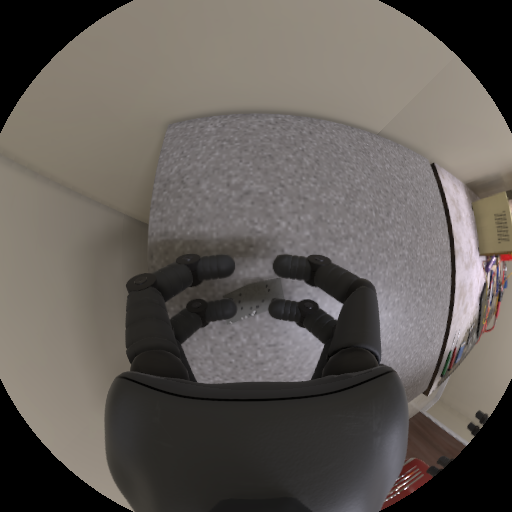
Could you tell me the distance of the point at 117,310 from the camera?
1.401 ft

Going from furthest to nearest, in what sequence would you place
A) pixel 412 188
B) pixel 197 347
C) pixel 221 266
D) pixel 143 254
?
1. pixel 143 254
2. pixel 412 188
3. pixel 197 347
4. pixel 221 266

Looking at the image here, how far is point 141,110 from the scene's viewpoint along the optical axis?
0.131 metres

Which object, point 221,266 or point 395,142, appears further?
point 395,142

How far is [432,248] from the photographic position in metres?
0.173

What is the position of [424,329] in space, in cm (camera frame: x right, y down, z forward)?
(27.9, 12.2, 16.5)

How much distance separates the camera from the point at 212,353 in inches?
6.11

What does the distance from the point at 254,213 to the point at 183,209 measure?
0.075 m

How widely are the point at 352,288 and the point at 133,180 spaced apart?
0.448 meters

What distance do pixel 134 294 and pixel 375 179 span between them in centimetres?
27.1

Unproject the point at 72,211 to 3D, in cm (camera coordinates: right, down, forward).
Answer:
(-47.7, -11.6, 24.8)

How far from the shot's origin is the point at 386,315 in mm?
164

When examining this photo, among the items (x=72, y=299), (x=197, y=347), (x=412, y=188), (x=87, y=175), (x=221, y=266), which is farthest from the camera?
(x=72, y=299)

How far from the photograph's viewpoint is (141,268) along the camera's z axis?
0.609m

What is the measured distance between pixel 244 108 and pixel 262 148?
0.249ft

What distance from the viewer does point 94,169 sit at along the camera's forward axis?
0.208 metres

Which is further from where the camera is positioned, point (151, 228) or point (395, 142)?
point (395, 142)

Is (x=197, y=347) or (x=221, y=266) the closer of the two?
(x=221, y=266)

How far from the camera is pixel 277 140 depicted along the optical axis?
0.567 feet

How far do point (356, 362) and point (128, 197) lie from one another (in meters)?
0.559

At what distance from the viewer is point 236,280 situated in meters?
0.161

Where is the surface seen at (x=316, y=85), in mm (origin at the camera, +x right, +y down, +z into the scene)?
(72, -203, 122)

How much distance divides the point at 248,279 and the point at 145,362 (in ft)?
0.426
